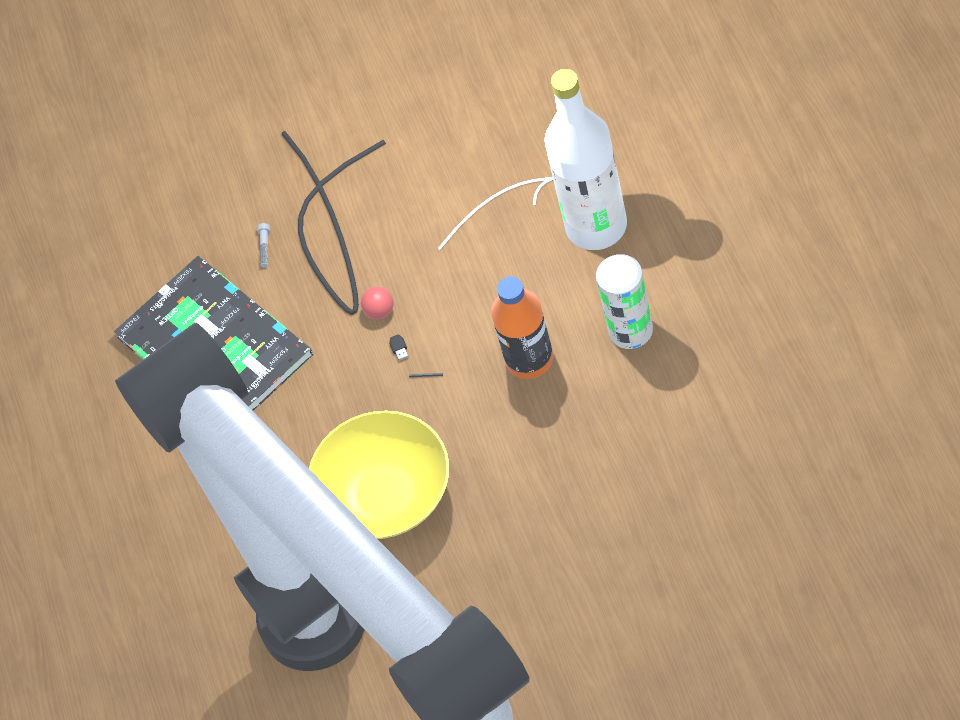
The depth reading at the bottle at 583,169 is 3.39 m.
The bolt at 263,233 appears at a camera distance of 3.61 m.
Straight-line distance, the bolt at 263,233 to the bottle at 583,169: 0.45 m.
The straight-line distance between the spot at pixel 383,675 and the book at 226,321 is 0.52 m.
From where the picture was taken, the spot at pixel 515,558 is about 3.35 m away.
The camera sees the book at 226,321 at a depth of 3.55 m.
